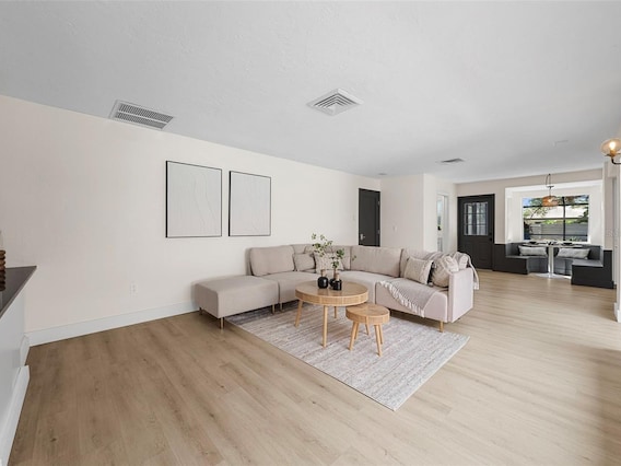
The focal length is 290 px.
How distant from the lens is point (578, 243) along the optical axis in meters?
8.03

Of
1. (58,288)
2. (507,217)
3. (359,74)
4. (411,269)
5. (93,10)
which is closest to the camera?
(93,10)

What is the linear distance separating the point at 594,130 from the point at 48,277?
672 cm

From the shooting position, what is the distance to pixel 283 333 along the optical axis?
3259mm

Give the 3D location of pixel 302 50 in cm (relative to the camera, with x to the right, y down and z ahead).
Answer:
(-6, -128, 202)

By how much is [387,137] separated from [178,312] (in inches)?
147

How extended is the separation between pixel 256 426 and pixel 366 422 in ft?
2.28

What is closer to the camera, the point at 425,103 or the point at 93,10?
the point at 93,10

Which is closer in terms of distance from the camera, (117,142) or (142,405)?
(142,405)

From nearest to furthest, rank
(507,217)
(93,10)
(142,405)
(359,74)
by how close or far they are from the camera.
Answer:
(93,10), (142,405), (359,74), (507,217)

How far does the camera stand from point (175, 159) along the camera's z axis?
12.2 feet

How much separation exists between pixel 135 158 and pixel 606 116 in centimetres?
549

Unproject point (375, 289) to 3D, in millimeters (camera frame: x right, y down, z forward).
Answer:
(878, 774, 3986)

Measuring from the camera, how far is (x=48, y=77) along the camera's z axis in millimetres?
2240

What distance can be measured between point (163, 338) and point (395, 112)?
3515 millimetres

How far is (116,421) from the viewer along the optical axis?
1.75 metres

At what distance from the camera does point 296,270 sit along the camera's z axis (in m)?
4.86

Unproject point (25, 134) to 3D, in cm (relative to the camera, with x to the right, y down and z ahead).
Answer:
(-281, -97, 266)

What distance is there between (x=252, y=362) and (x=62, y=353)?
1.81 metres

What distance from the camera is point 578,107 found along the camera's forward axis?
3.17m

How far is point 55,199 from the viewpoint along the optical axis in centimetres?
283

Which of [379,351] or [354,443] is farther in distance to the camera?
[379,351]

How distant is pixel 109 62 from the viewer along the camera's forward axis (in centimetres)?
207
